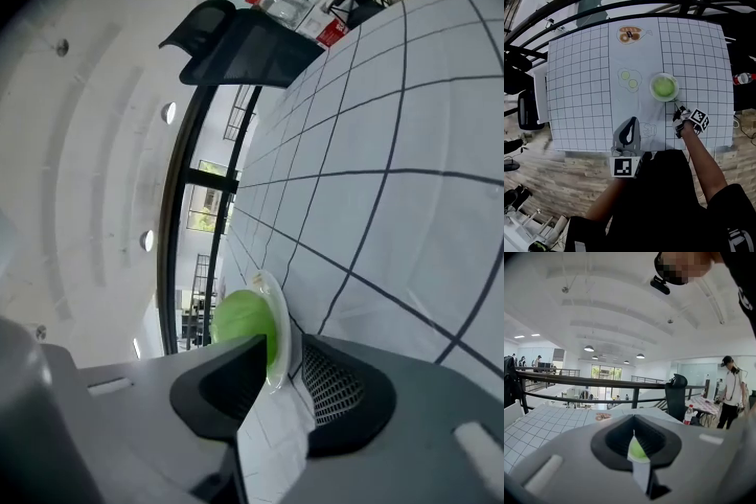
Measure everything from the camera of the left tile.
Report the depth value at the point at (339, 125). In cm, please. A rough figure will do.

11 centimeters.

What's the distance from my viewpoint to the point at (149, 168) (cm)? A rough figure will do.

398 centimeters.

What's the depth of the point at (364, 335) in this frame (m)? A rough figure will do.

0.08 meters.

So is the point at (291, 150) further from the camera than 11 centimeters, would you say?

Yes.

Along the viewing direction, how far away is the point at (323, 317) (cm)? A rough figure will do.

11 centimeters.

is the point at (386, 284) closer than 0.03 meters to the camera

No.

